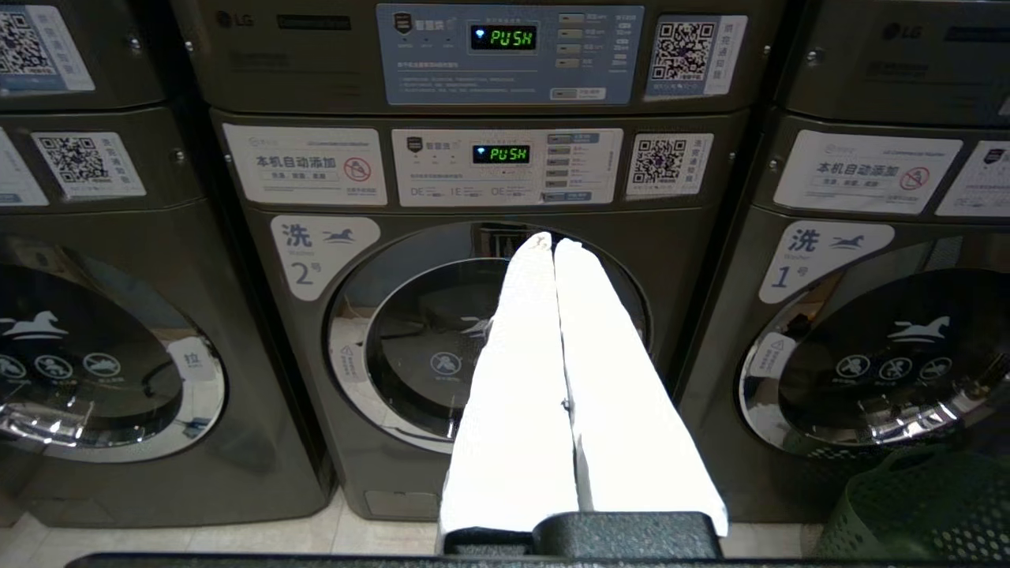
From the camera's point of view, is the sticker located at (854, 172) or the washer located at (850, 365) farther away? the washer
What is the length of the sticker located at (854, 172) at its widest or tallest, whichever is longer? 19.4 centimetres
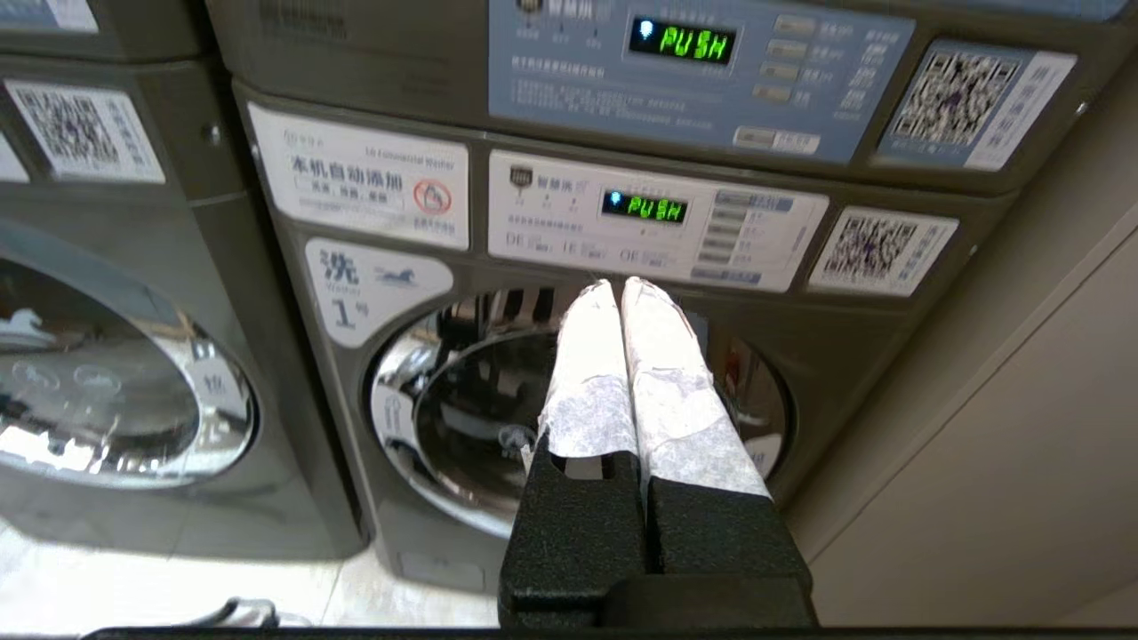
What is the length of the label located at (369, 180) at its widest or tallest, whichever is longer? 18.8 centimetres
